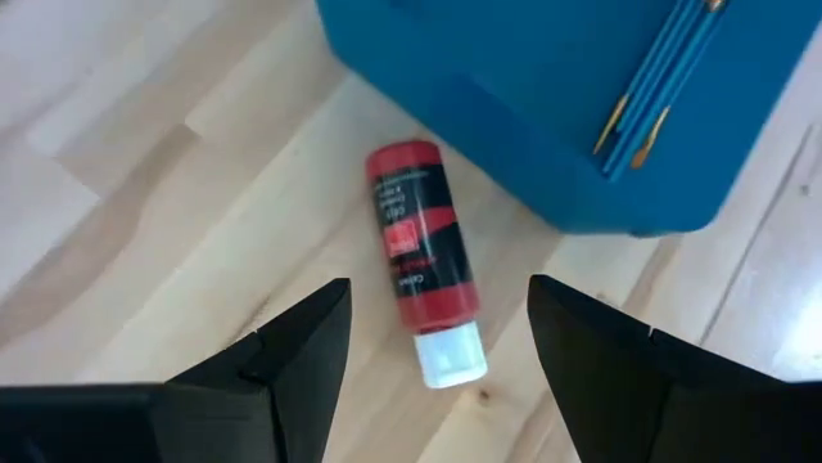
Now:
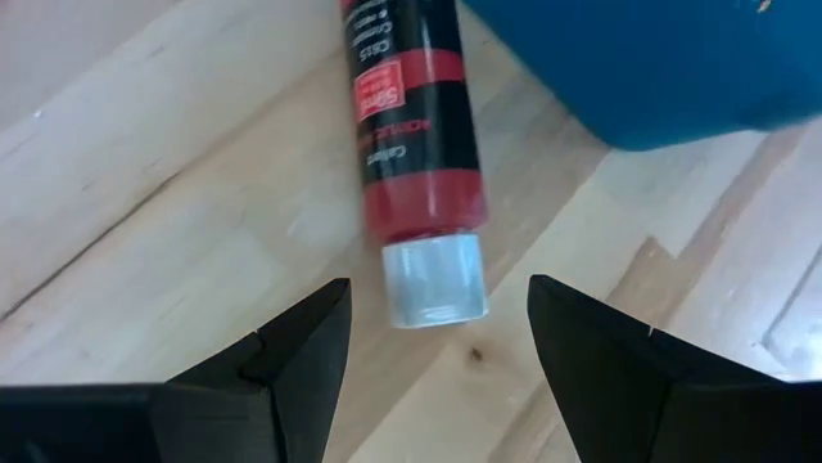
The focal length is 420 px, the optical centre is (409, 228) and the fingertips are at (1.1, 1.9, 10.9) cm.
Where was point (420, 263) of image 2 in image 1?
[439, 344]
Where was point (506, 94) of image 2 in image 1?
[486, 205]
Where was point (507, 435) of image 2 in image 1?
[512, 452]
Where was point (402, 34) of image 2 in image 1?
[411, 202]
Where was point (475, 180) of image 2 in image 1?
[469, 288]
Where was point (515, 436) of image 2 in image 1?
[517, 452]
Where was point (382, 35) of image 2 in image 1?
[399, 203]
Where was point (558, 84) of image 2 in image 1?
[520, 193]
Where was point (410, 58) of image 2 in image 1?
[417, 218]
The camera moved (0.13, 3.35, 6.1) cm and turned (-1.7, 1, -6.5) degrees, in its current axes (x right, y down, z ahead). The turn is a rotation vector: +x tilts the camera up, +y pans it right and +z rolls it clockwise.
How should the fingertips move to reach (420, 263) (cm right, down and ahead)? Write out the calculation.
Same point in image 1: (439, 344)
Lens distortion: small
Corrected for the turn = (439, 344) rotated by (1.7, -1, 6.5) degrees = (419, 333)
Shift in y = 333 - 263 = 70 px
Pixels from centre = 333 - 228 = 105 px
Depth = (focal length × move down - pixels from centre × move ahead) / shift = (420 × 3.35 - 105 × 6.1) / 70 = (1407 - 640.5) / 70 = 766.5 / 70 = 10.9 cm
Right of the camera = (x - centre x) × depth / focal length = (420 - 409) × 10.9 / 420 = 0.3 cm
Down from the camera = (y - centre y) × depth / focal length = (263 - 228) × 10.9 / 420 = 0.9 cm
From the fingertips = (right, down, depth) - fingertips = (0.3, 0.9, 10.9) - (1.1, 1.9, 10.9) = (-0.8, -1.0, 0.0) cm
Would the fingertips close on that exact spot? yes
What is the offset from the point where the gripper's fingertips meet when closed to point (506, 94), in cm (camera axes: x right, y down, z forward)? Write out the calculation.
Same point in image 1: (486, 205)
Lens distortion: small
Corrected for the turn = (486, 205) rotated by (1.7, -1, 6.5) degrees = (481, 201)
Shift in y = 201 - 94 = 107 px
Pixels from centre = 201 - 228 = -27 px
Depth = (focal length × move down - pixels from centre × move ahead) / shift = (420 × 3.35 - (-27) × 6.1) / 107 = (1407 - (-164.7)) / 107 = 1571.7 / 107 = 14.7 cm
Right of the camera = (x - centre x) × depth / focal length = (506 - 409) × 14.7 / 420 = 3.4 cm
Down from the camera = (y - centre y) × depth / focal length = (94 - 228) × 14.7 / 420 = -4.7 cm
From the fingertips = (right, down, depth) - fingertips = (3.4, -4.7, 14.7) - (1.1, 1.9, 10.9) = (2.3, -6.6, 3.8) cm
Would the fingertips close on that exact spot? no
